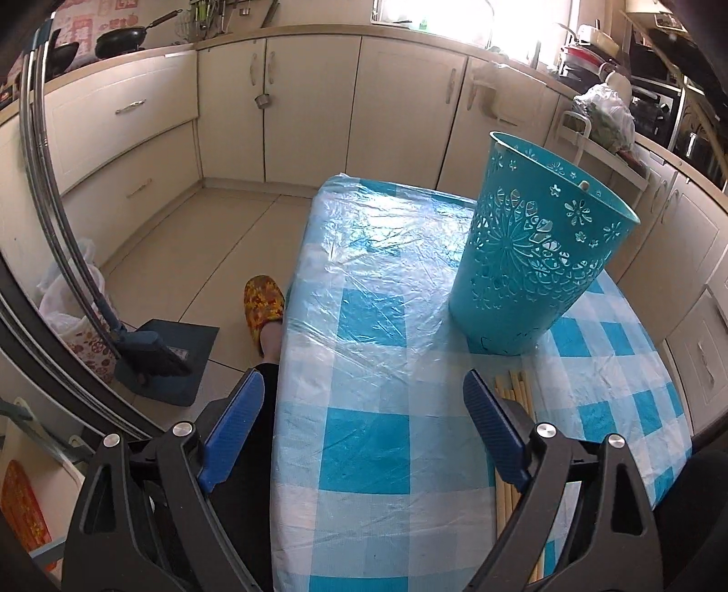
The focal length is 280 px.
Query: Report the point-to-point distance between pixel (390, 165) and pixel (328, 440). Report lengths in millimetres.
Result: 1041
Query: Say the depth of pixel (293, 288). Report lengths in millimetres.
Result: 245
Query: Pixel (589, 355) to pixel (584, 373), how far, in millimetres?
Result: 32
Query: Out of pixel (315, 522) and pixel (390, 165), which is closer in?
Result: pixel (315, 522)
